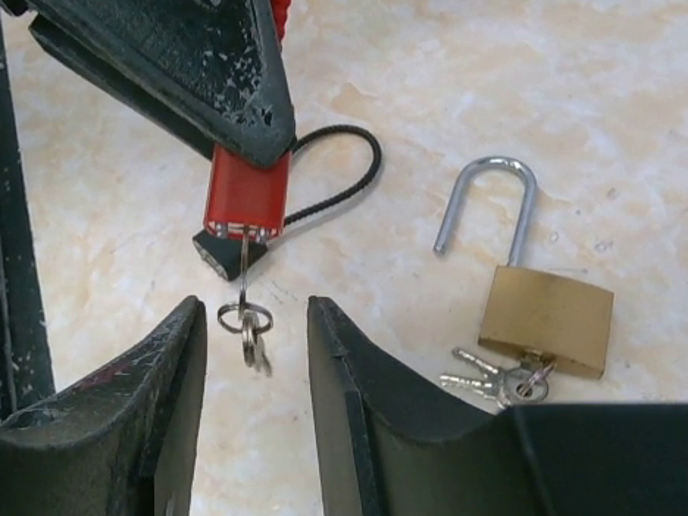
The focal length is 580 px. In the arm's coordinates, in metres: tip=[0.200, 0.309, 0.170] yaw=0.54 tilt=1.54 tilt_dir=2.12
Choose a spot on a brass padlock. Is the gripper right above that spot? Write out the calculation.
Brass padlock: at (544, 316)
Where the gripper would land: (317, 477)
Gap right in the picture ≈ 0.116 m
Gap up in the picture ≈ 0.062 m
Picture right, in the arm's axes = (cos(yaw), sin(yaw)) = (cos(0.54), sin(0.54)) = (0.858, 0.514)
Picture up, in the arm's axes = (-sin(yaw), cos(yaw)) = (-0.514, 0.858)
Move = gap right × picture right + gap up × picture up = 0.116 × (0.858, 0.514) + 0.062 × (-0.514, 0.858) = (0.068, 0.113) m
Target = tip + move = (0.200, 0.309) + (0.068, 0.113) = (0.268, 0.422) m
Distance to move = √(0.068² + 0.113²) = 0.132 m
Lined up (within 0.02 m)? 0.132 ≥ 0.02, so no
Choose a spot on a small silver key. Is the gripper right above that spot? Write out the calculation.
Small silver key: at (507, 385)
Where the gripper would land: (317, 477)
Gap right in the picture ≈ 0.093 m
Gap up in the picture ≈ 0.033 m
Picture right, in the arm's axes = (cos(yaw), sin(yaw)) = (cos(0.54), sin(0.54)) = (0.858, 0.514)
Picture up, in the arm's axes = (-sin(yaw), cos(yaw)) = (-0.514, 0.858)
Move = gap right × picture right + gap up × picture up = 0.093 × (0.858, 0.514) + 0.033 × (-0.514, 0.858) = (0.063, 0.076) m
Target = tip + move = (0.200, 0.309) + (0.063, 0.076) = (0.263, 0.385) m
Distance to move = √(0.063² + 0.076²) = 0.099 m
Lined up (within 0.02 m)? 0.099 ≥ 0.02, so no
